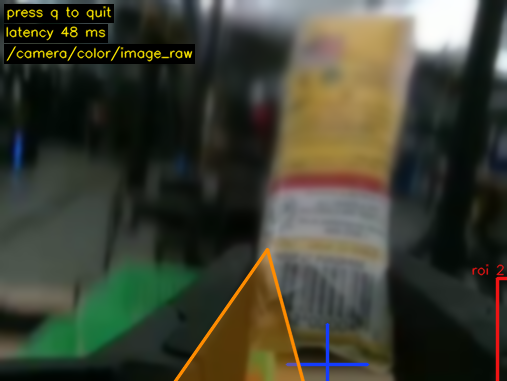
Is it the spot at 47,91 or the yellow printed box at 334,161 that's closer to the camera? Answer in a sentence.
Between the spot at 47,91 and the yellow printed box at 334,161, the one that comes first in depth is the yellow printed box at 334,161.

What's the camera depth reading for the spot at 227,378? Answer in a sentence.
The camera depth at the spot at 227,378 is 76 mm.

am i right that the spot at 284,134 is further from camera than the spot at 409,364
yes

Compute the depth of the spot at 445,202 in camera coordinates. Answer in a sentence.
The distance between the camera and the spot at 445,202 comes out to 690 mm.

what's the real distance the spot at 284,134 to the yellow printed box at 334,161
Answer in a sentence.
The spot at 284,134 and the yellow printed box at 334,161 sit about 15 mm from each other.

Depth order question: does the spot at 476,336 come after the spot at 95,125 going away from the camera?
no

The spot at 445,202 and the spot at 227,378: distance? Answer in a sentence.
The estimated distance from the spot at 227,378 to the spot at 445,202 is 682 mm.

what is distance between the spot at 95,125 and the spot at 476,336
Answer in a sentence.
Taking depth into account, the spot at 95,125 and the spot at 476,336 are 5007 mm apart.

